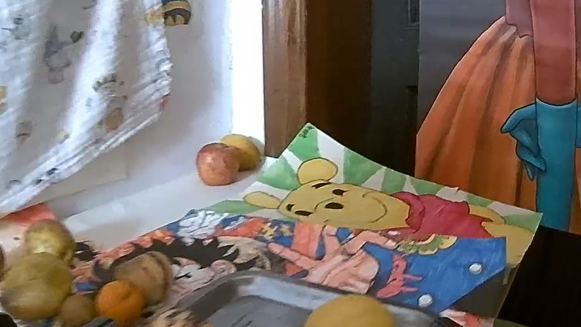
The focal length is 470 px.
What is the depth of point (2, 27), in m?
0.413
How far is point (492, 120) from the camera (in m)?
0.732
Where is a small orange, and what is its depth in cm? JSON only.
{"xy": [118, 301], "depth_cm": 34.8}
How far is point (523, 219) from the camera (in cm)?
53.4
